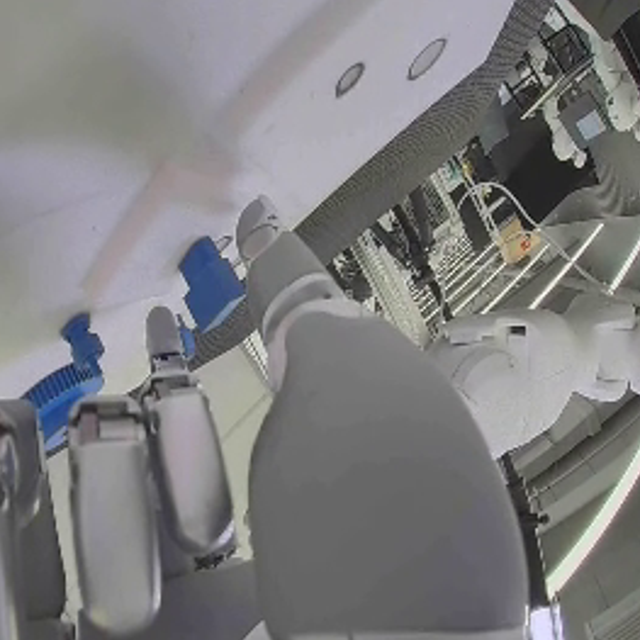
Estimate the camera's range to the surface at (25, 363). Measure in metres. Around 0.097 m.
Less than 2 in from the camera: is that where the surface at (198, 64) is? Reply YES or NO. NO.
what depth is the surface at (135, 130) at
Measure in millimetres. Its depth is about 66 mm.
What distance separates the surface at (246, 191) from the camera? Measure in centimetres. I'd estimate 13.3 cm.
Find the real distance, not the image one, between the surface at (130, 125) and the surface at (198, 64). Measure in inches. Somewhere around 0.8 in.
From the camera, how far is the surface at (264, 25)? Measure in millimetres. It's 68 mm away.
